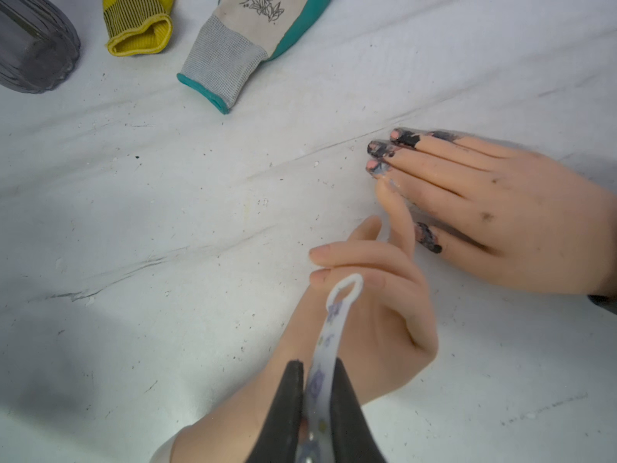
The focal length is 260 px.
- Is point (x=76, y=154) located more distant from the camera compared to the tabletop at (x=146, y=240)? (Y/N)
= Y.
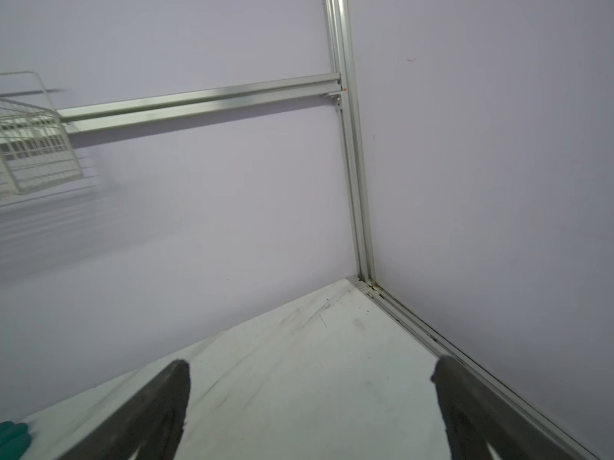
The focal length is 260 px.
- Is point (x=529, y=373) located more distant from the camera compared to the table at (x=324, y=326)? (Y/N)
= N.
